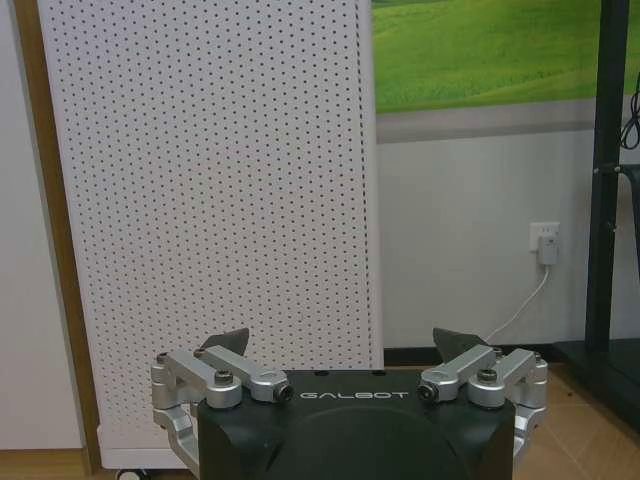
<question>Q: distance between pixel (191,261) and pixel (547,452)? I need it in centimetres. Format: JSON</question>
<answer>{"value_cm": 82.1}</answer>
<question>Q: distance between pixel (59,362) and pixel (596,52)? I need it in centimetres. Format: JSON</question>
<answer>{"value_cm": 149.7}</answer>
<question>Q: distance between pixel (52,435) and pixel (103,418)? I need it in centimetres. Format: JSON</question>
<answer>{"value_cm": 14.3}</answer>
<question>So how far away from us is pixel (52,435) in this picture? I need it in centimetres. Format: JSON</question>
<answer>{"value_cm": 79.6}</answer>
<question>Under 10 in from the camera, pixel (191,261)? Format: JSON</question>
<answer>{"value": false}</answer>
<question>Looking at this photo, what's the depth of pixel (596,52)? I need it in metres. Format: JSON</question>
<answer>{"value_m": 1.059}</answer>
